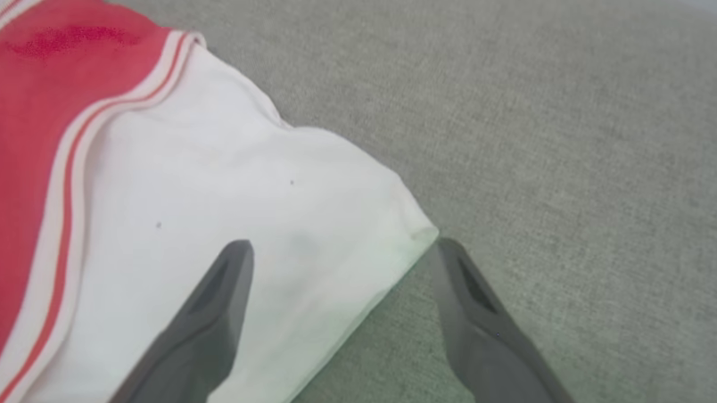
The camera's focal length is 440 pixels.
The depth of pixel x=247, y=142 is 6.4 in.
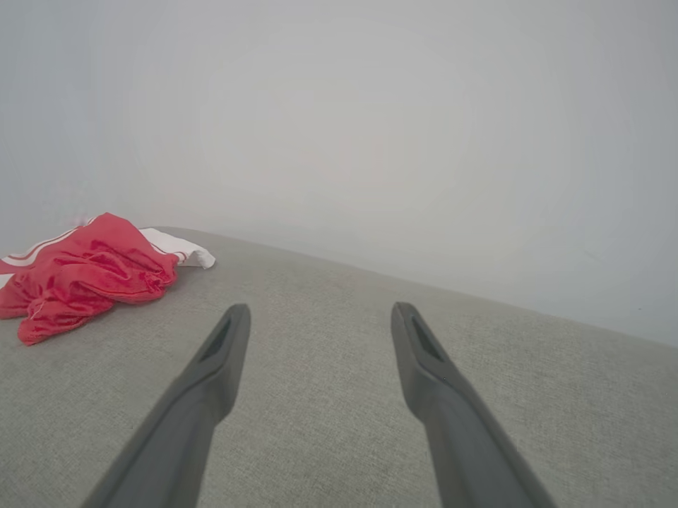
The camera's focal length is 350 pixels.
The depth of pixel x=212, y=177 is 26.8 in.
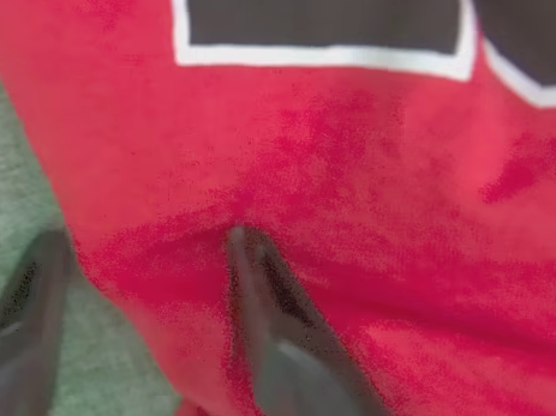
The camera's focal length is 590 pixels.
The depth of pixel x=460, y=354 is 4.4 in.
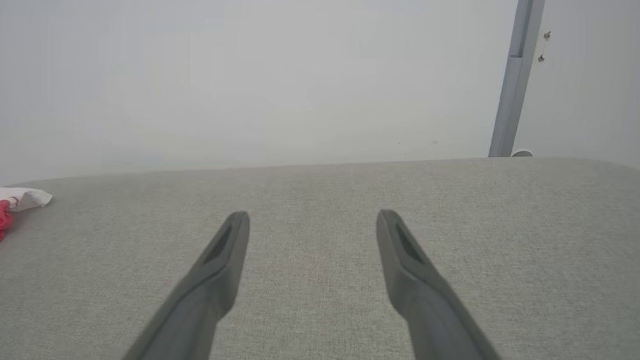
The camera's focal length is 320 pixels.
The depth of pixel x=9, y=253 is 13.4 in.
